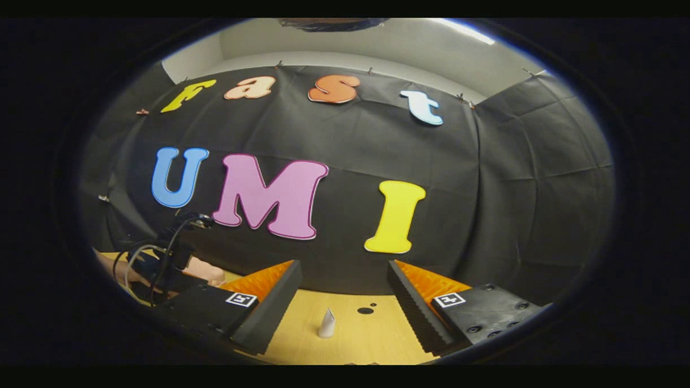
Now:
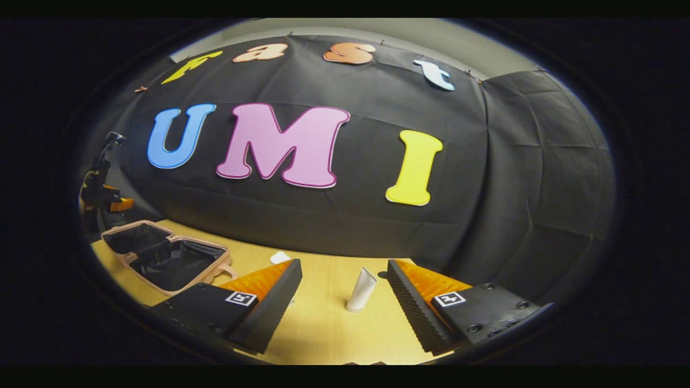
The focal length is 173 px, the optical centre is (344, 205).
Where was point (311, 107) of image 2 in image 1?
[292, 161]
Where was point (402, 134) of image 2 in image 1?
[382, 185]
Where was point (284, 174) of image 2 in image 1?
[270, 226]
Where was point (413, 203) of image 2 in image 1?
[392, 251]
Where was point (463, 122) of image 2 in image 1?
[452, 160]
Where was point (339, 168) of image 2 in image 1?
[319, 221]
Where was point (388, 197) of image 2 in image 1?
[367, 248]
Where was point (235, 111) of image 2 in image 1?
[225, 161]
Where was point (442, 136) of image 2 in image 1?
[426, 183]
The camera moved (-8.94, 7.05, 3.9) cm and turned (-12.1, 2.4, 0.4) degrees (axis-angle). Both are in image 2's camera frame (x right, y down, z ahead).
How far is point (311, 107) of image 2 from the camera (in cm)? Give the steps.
Same point in image 1: (292, 161)
Lens distortion: too large to triangulate
Depth by eye ≈ 42.6 cm
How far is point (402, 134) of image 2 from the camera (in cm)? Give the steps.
Same point in image 1: (382, 185)
Lens distortion: too large to triangulate
Depth by eye ≈ 48.8 cm
